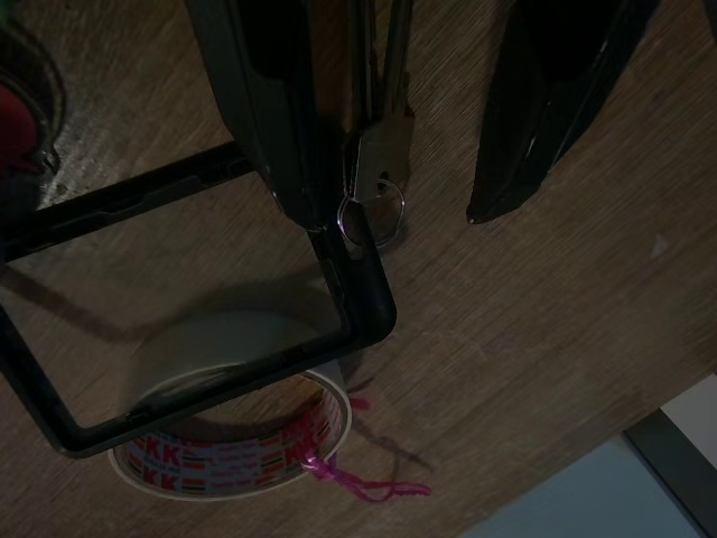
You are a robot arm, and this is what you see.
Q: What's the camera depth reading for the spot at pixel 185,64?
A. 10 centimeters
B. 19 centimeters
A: A. 10 centimeters
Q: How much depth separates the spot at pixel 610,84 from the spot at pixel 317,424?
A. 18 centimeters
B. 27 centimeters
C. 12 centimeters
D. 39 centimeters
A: C. 12 centimeters
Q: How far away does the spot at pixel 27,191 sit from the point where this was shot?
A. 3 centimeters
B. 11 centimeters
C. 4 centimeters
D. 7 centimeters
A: B. 11 centimeters
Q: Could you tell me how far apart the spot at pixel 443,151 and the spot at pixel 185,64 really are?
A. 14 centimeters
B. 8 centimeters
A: B. 8 centimeters
